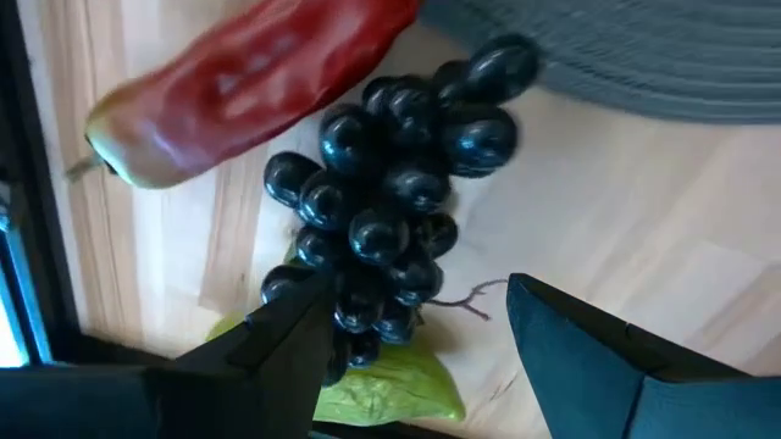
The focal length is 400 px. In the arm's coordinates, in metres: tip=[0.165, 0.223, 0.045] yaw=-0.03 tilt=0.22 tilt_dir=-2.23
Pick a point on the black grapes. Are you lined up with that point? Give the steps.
Black grapes: pixel (391, 200)
Spot straight below the gripper: (432, 258)
Offset right in the image ~ -0.012 m
Offset up in the image ~ 0.022 m
Image right, in the arm's axes = (cos(yaw), sin(yaw)) = (cos(-0.03), sin(-0.03)) = (1.000, -0.030)
Image up, in the arm's axes = (-sin(yaw), cos(yaw)) = (0.030, 1.000)
Move = offset right * image right + offset up * image up = -0.012 * (1.000, -0.030) + 0.022 * (0.030, 1.000) = (-0.011, 0.022) m
New position = tip + move = (0.165, 0.223) + (-0.011, 0.022) = (0.154, 0.245) m
Length of the move = sqrt((-0.011)**2 + 0.022**2) = 0.025 m
Lined up (within 0.02 m)? 0.025 >= 0.02, so no
